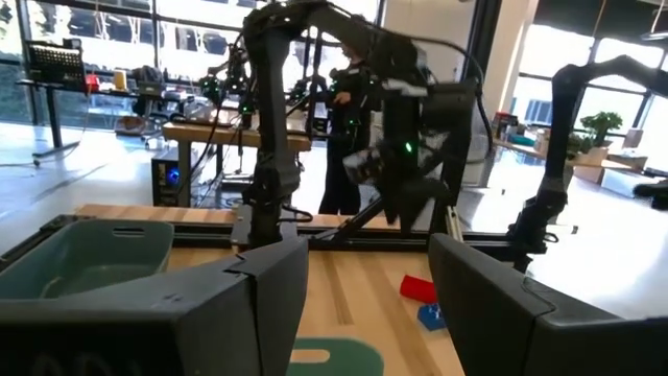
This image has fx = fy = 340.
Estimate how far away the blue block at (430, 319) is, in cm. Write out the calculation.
Actual span ≈ 3.5 cm
Edges: (426, 305), (434, 329)
Span in pixels = sqrt((434 - 426)^2 + (329 - 305)^2) = 25 px
Depth = focal length * actual span / span in pixels = 340 * 3.5 / 25 = 47.6 cm
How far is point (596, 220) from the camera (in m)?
3.860
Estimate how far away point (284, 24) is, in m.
0.538
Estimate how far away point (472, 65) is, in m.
0.610
